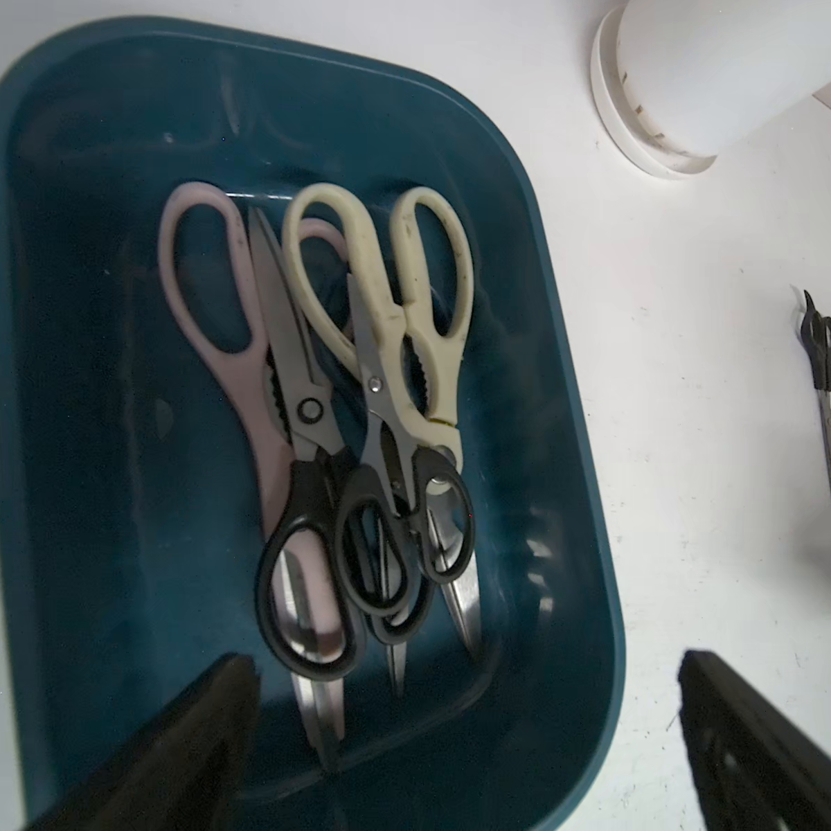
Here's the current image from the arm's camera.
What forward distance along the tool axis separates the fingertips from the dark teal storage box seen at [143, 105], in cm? 10.8 cm along the approach axis.
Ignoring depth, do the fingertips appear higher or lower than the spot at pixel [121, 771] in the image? In the image, the fingertips appear higher than the spot at pixel [121, 771].
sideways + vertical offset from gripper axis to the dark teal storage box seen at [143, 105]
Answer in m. Go 0.103 m left and 0.101 m up.
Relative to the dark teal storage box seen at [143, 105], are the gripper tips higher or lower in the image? In the image, the gripper tips appear lower than the dark teal storage box seen at [143, 105].
